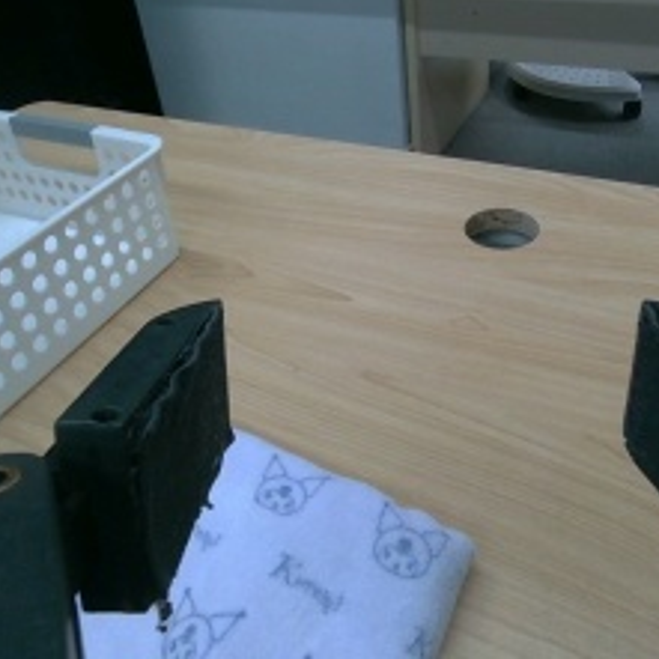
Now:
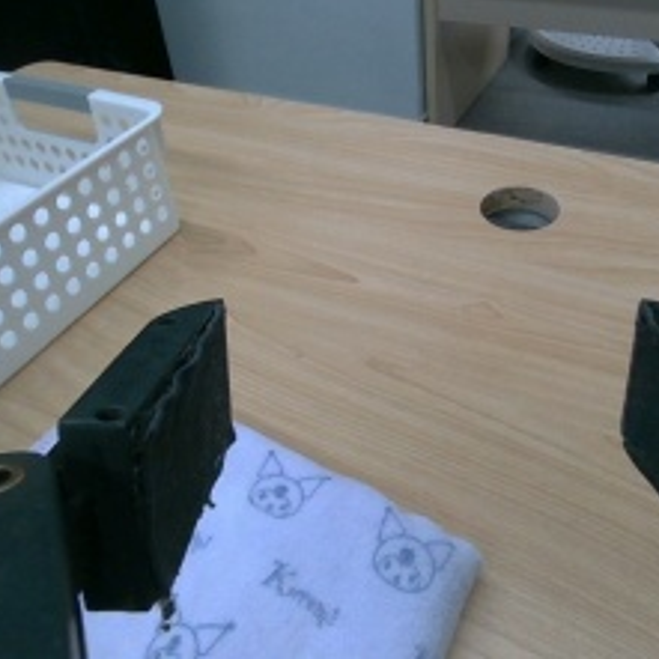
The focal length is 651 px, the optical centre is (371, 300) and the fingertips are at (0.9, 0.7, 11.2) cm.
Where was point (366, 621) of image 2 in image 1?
[368, 605]
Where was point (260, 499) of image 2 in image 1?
[266, 498]
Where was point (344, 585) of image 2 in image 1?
[347, 574]
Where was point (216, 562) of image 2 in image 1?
[226, 557]
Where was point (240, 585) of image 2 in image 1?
[249, 577]
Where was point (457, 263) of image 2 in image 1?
[444, 281]
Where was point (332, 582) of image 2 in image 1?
[336, 572]
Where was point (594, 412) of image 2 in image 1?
[578, 414]
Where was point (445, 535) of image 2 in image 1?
[440, 526]
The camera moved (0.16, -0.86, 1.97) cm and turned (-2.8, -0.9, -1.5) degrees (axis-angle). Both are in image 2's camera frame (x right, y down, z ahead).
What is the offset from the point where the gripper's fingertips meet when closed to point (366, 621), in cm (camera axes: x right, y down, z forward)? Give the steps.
In image 1: (368, 605)
Lens distortion: small
Without the rotation = (368, 605) rotated by (2.8, 0.9, 1.5) degrees = (371, 567)
Disparity in y = 567 − 621 = -54 px
Pixels from centre = 567 − 300 = 267 px
Depth = (focal length × move down − pixels from centre × move ahead) / disparity = (651 × (-0.86) − 267 × 1.97) / (-54) = (-559.86 − 525.99) / (-54) = -1085.85 / (-54) = 20.1 cm
Right of the camera = (x − centre x) × depth / focal length = (366 − 371) × 20.1 / 651 = -0.2 cm
Down from the camera = (y − centre y) × depth / focal length = (621 − 300) × 20.1 / 651 = 9.9 cm
Offset = (right, down, depth) − fingertips = (-0.2, 9.9, 20.1) − (0.9, 0.7, 11.2) = (-1.1, 9.2, 8.9) cm
Between the fingers? no
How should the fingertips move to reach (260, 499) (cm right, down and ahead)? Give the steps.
In image 1: (266, 498)
Lens distortion: small
Without the rotation = (266, 498) rotated by (2.8, 0.9, 1.5) degrees = (273, 461)
Disparity in y = 461 − 499 = -38 px
Pixels from centre = 461 − 300 = 161 px
Depth = (focal length × move down − pixels from centre × move ahead) / disparity = (651 × (-0.86) − 161 × 1.97) / (-38) = (-559.86 − 317.17) / (-38) = -877.03 / (-38) = 23.1 cm
Right of the camera = (x − centre x) × depth / focal length = (260 − 371) × 23.1 / 651 = -3.9 cm
Down from the camera = (y − centre y) × depth / focal length = (499 − 300) × 23.1 / 651 = 7.1 cm
Offset = (right, down, depth) − fingertips = (-3.9, 7.1, 23.1) − (0.9, 0.7, 11.2) = (-4.8, 6.4, 11.9) cm
Between the fingers? no
